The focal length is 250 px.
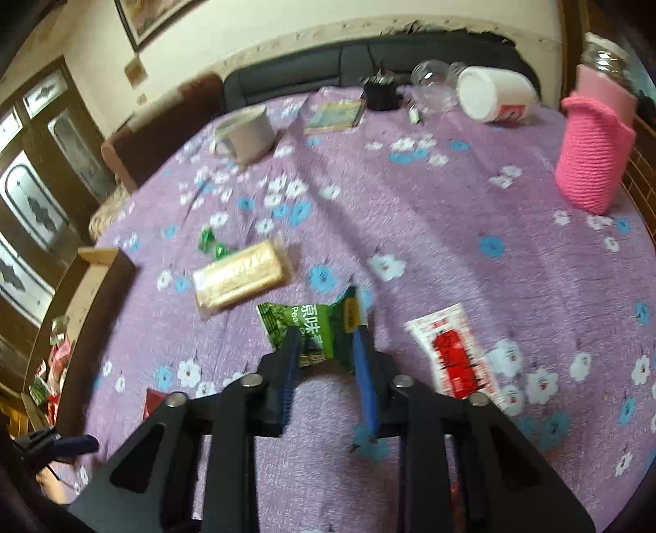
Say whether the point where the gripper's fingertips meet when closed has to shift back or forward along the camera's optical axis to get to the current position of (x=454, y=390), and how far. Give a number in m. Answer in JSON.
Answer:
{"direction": "back", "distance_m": 0.021}

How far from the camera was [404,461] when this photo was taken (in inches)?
1.91

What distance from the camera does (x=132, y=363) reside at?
0.175 metres

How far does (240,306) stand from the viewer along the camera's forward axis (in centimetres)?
18.4

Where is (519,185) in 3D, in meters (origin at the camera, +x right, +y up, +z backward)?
(0.188, 0.083, -0.181)

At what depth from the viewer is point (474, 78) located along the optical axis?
0.714ft

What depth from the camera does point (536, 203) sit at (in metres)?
0.165

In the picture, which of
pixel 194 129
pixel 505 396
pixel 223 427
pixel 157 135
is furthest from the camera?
pixel 194 129

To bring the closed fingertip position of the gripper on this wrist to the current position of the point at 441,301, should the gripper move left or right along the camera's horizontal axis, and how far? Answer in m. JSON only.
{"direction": "right", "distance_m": 0.070}

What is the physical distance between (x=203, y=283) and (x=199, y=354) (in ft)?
0.185

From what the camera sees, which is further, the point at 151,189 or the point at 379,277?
the point at 151,189

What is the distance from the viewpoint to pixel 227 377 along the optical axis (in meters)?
0.151

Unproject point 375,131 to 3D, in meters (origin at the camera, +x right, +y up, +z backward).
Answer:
(0.066, 0.187, -0.297)

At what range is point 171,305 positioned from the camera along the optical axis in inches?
8.01

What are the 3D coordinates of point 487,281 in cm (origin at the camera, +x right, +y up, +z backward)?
(10.5, -0.7, -14.1)

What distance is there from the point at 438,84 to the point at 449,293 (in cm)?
34.4

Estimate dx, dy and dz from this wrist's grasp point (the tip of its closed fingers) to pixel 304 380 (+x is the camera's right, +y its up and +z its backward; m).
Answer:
(-0.014, -0.028, -0.011)

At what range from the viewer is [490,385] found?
0.104 m

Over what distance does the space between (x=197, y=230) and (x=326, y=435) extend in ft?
0.798

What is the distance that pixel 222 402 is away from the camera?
66 mm

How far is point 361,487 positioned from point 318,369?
7.6 cm

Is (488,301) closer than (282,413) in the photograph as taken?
No

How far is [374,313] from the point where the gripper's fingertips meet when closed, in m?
0.039

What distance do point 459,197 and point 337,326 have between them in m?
0.159

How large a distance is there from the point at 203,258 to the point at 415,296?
7.61 inches

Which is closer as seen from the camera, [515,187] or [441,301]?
[441,301]

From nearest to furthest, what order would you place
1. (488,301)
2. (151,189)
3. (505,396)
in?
(505,396) < (488,301) < (151,189)
